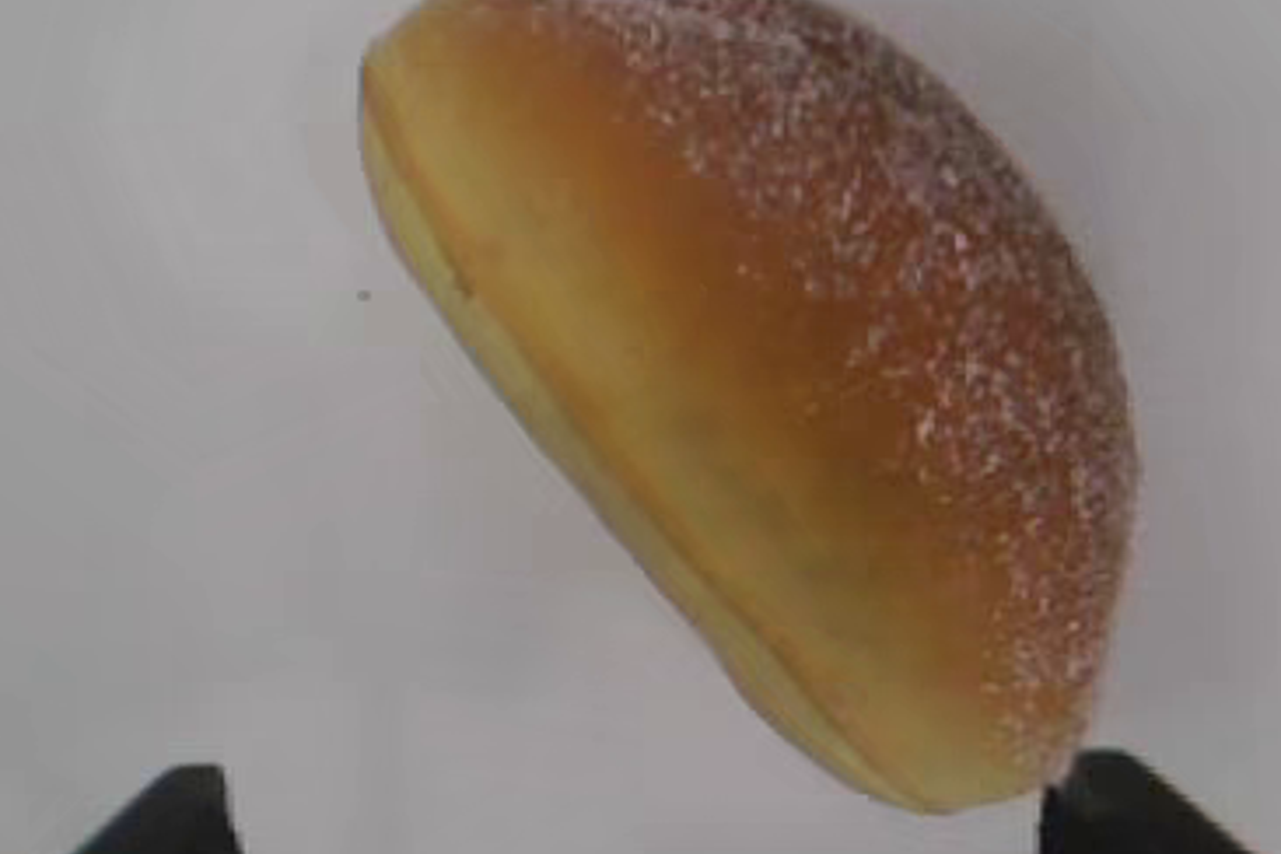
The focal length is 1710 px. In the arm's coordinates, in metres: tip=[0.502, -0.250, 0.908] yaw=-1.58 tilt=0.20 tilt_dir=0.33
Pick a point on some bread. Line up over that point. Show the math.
Bread: at (785, 344)
Spot straight below the gripper: (665, 543)
Gap right in the image ≈ 0.013 m
Gap up in the image ≈ 0.023 m
Image right, in the arm's axes = (cos(yaw), sin(yaw)) = (cos(-1.58), sin(-1.58)) = (-0.009, -1.000)
Image up, in the arm's axes = (-sin(yaw), cos(yaw)) = (1.000, -0.009)
Move = gap right × image right + gap up × image up = 0.013 × (-0.009, -1.000) + 0.023 × (1.000, -0.009) = (0.023, -0.013) m
Target = tip + move = (0.502, -0.250) + (0.023, -0.013) = (0.525, -0.263) m
Distance to move = √(0.023² + (-0.013)²) = 0.026 m
Lined up already (within 0.02 m)? 0.026 ≥ 0.02, so no
